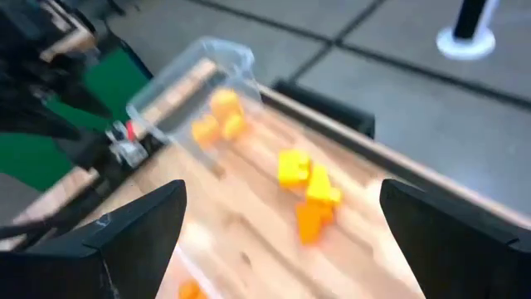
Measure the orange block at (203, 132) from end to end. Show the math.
True size ≈ 6.1 cm
Endpoints: (194, 138), (219, 124)
Size in pixels = √((219 - 194)² + (138 - 124)²) = 29 px
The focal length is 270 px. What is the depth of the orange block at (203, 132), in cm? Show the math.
Depth = focal length × true size / size in pixels = 270 × 6.1 / 29 = 56.8 cm
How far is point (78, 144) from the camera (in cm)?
55.2
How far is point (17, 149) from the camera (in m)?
1.28
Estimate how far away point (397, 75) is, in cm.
168.2
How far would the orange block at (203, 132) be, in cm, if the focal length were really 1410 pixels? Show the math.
Depth = focal length × true size / size in pixels = 1410 × 6.1 / 29 = 296.6 cm
